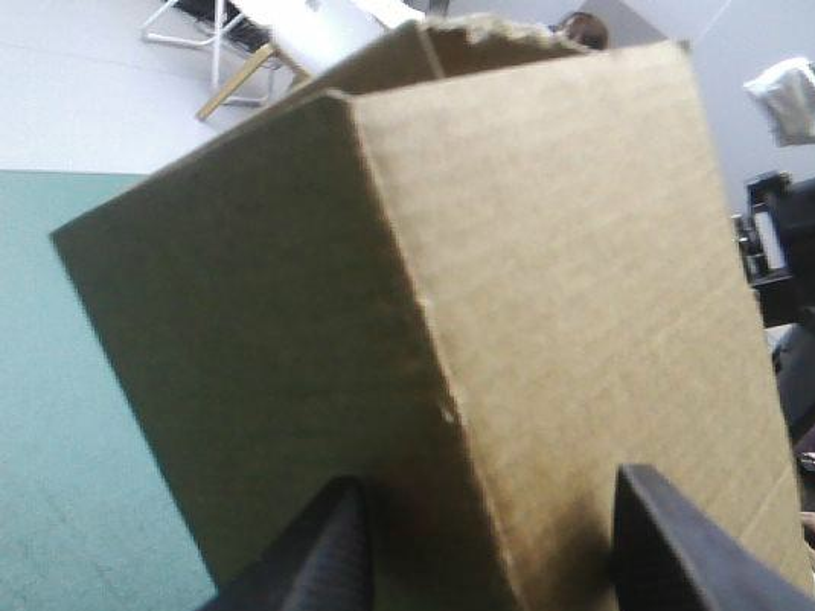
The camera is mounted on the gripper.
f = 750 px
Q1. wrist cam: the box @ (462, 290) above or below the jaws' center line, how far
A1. up by 1.6 inches

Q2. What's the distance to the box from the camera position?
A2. around 4.1 inches

